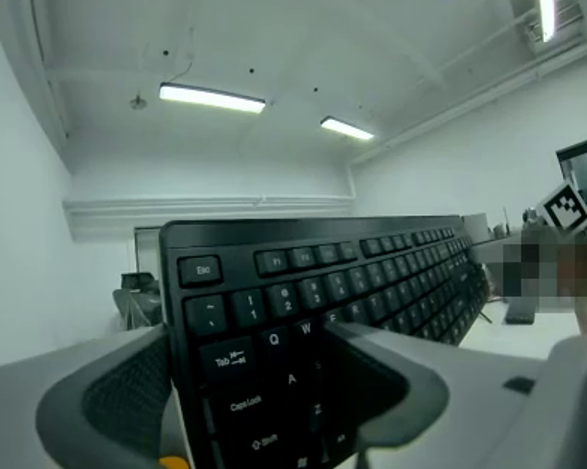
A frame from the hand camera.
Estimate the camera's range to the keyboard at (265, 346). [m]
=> 0.097 meters
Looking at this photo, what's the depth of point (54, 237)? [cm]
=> 162.1 centimeters
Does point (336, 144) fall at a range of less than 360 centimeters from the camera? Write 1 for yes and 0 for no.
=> 0
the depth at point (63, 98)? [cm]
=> 160.9 centimeters
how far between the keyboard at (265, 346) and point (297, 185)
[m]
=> 4.483 meters
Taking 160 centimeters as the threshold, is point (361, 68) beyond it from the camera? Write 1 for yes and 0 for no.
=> 1
